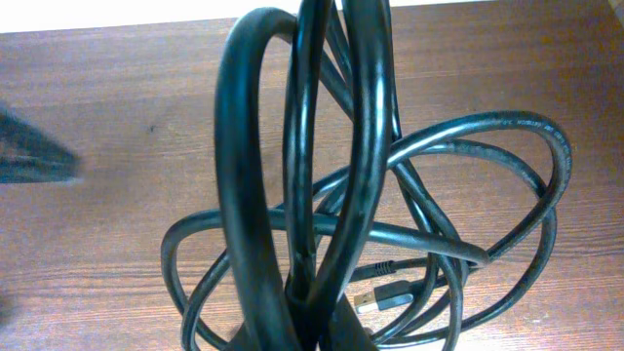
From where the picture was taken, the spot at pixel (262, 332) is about 2.2 in away.
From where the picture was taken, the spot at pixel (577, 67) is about 18.9 in away.
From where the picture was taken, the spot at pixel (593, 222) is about 15.4 in away.
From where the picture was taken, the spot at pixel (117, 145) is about 17.1 in away.
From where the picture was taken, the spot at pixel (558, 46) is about 19.5 in away.
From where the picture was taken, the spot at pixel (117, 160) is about 16.8 in away.
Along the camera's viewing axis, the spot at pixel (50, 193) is 16.2 in out.
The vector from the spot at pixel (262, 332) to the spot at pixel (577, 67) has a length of 24.6 in.
